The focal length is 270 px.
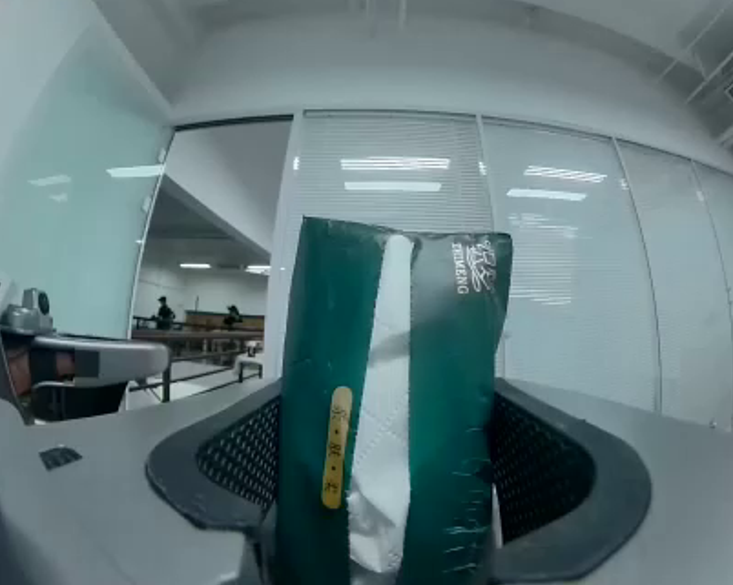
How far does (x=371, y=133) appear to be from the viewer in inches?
56.11

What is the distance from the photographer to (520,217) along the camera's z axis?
1.33m

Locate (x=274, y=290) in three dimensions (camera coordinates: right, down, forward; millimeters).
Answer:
(-434, -2, 1287)

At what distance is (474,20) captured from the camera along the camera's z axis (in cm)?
152.9

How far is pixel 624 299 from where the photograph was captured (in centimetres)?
124.1

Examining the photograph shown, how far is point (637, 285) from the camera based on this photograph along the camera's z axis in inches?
49.01

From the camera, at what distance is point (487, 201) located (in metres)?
1.36

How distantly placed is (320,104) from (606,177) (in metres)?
1.95

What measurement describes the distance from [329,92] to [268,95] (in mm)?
391

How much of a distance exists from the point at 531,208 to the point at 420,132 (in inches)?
31.41

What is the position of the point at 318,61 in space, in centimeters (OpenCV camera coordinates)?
(-36.6, -155.0, 146.6)

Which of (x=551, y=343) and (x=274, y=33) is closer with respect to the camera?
(x=551, y=343)

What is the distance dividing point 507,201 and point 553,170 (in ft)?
1.44

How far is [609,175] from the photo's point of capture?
4.409ft

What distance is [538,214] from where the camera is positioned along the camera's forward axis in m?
1.33

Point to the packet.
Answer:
[394,414]
